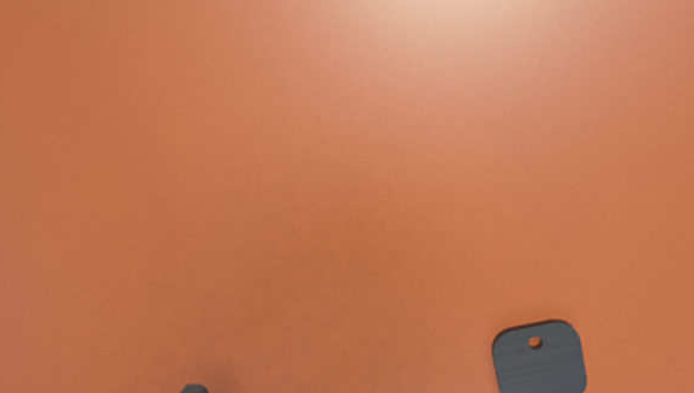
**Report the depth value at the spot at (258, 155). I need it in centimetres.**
15.8 cm

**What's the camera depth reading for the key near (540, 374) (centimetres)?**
15.9 cm

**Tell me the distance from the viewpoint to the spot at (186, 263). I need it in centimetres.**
16.5 cm

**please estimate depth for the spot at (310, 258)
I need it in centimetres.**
16.2 cm

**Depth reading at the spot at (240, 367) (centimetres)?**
16.9 cm

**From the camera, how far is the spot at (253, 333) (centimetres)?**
16.7 cm

